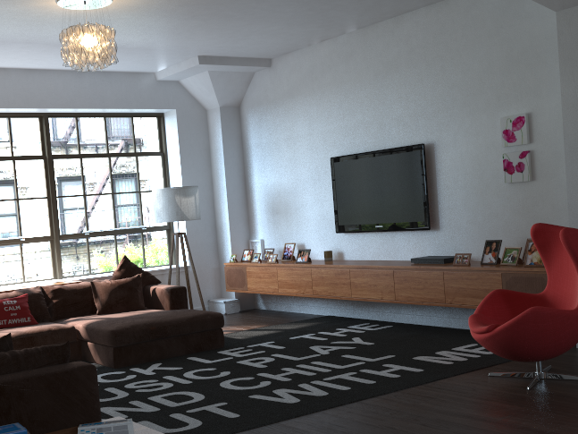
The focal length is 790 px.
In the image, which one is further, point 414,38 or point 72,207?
point 72,207

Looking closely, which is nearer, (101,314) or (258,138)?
(101,314)

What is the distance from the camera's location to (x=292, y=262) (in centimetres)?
885

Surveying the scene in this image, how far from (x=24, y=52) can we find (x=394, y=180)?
3873 millimetres

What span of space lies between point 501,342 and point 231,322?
4325mm

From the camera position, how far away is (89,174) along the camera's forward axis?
369 inches

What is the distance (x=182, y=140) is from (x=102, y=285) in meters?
2.64

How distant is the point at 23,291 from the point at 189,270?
2.61 metres

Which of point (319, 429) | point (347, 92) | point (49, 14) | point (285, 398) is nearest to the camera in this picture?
point (319, 429)

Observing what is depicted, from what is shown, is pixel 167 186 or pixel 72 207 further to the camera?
pixel 167 186

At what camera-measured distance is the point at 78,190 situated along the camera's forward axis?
9.26m

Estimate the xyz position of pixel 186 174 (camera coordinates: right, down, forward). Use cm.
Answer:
(-128, -53, 980)

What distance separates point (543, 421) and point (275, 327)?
13.7 feet

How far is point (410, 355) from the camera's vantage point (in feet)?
20.7

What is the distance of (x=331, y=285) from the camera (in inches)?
320

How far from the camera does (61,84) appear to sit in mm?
8826

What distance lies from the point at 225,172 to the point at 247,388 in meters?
4.67

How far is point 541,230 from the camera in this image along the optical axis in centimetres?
550

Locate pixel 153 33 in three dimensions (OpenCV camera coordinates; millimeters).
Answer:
(-1291, -1739, 7518)

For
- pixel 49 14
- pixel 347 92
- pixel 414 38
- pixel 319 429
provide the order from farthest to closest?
pixel 347 92, pixel 414 38, pixel 49 14, pixel 319 429

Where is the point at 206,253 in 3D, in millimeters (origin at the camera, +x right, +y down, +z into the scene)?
(-1037, 462, 9935)

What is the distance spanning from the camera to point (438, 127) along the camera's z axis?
7.51m

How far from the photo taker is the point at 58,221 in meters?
9.08
